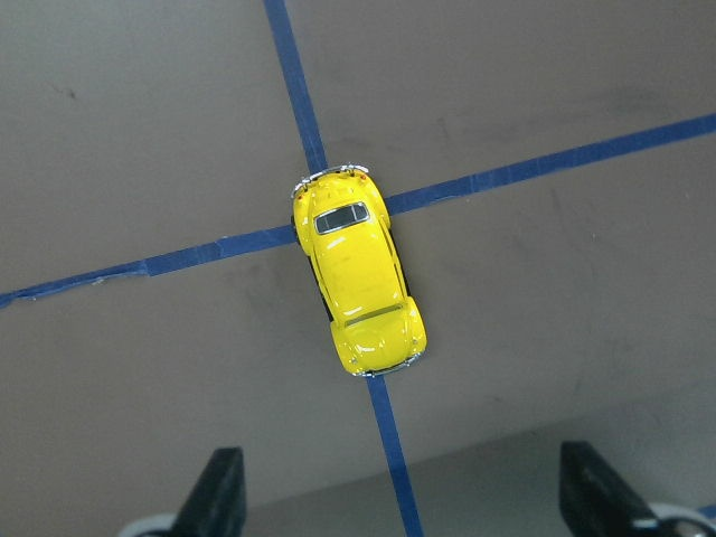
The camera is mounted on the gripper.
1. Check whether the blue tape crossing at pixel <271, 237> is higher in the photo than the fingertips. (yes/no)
yes
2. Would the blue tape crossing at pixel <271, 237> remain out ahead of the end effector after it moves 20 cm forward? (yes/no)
no
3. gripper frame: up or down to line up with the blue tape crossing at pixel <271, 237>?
up
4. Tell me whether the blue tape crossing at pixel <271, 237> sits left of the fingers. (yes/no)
yes
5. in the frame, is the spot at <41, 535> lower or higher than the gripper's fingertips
lower
